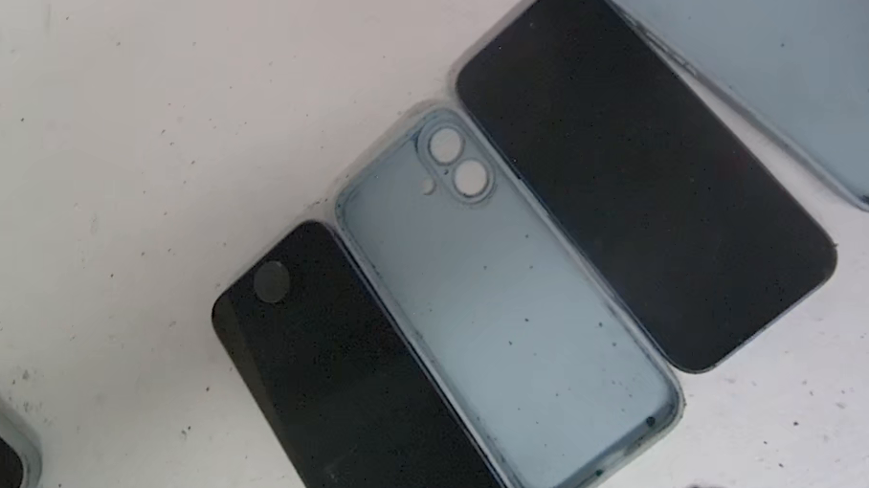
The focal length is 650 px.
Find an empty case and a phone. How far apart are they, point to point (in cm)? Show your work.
Empty case: pixel (794, 25), depth: about 25.4 cm
Phone: pixel (644, 175), depth: about 25.7 cm
Difference across the image: about 8.0 cm
Depth difference = 25.7 - 25.4 = 0.3 cm
Straight-line distance = sqrt(difference across the image^2 + depth difference^2) = sqrt(8.0^2 + 0.3^2) = 8.0 cm
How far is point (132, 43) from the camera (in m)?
0.350
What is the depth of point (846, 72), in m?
0.246
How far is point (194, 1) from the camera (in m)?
0.342
